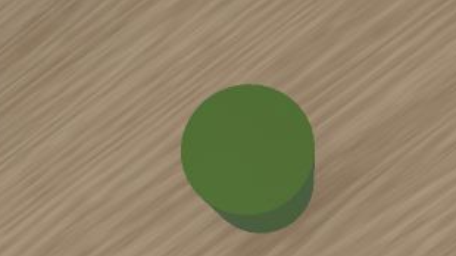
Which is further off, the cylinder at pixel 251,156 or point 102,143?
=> Point 102,143.
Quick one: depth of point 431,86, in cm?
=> About 21.6 centimeters.
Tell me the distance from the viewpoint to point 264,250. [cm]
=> About 20.8 centimeters.
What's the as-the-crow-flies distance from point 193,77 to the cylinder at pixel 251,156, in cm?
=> About 6.7 centimeters.
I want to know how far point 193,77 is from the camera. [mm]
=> About 228 millimeters.
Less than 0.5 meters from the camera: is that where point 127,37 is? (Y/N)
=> Y.
